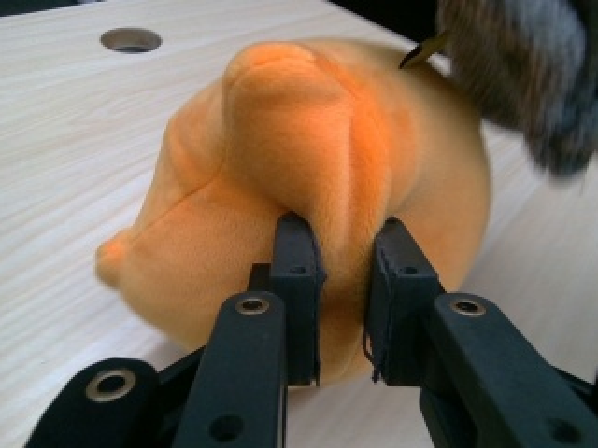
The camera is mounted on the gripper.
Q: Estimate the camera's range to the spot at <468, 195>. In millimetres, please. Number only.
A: 133
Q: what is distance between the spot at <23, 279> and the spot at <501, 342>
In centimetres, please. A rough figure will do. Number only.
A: 20
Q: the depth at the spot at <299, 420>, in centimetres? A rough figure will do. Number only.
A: 16
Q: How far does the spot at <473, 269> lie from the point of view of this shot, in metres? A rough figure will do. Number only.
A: 0.23
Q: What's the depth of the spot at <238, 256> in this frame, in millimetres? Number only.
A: 105
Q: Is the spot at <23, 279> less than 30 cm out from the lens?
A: yes
